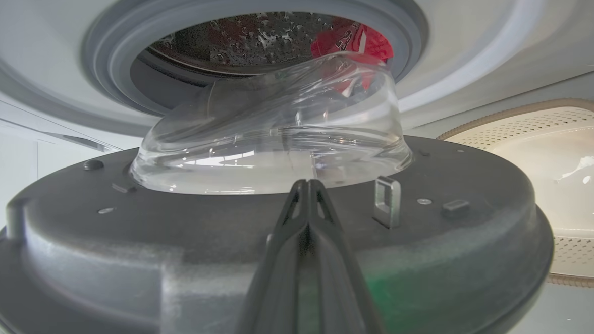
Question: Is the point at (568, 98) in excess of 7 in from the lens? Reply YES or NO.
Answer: YES

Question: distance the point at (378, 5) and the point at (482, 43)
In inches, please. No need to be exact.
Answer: 4 in

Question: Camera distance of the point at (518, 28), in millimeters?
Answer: 181 mm

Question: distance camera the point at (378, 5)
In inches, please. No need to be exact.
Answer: 6 in

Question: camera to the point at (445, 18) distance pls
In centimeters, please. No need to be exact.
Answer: 18 cm

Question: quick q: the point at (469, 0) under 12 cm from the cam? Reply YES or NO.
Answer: NO

